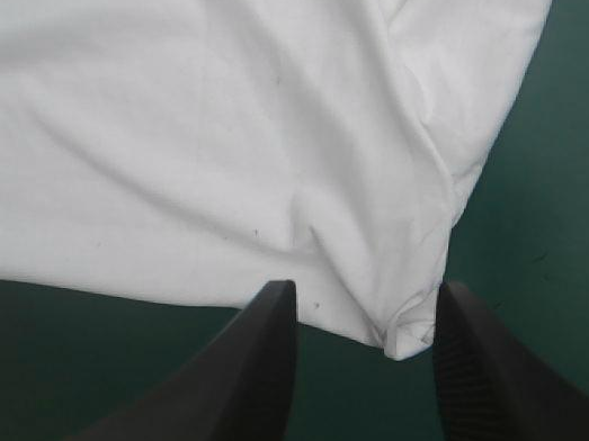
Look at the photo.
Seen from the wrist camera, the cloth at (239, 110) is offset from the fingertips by 64 mm left.
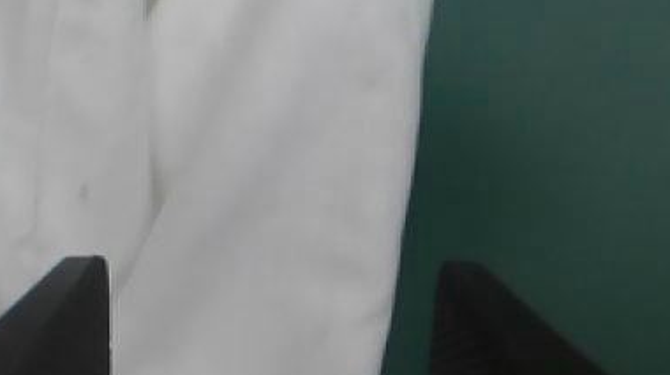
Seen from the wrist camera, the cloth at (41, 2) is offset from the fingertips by 55 mm left.
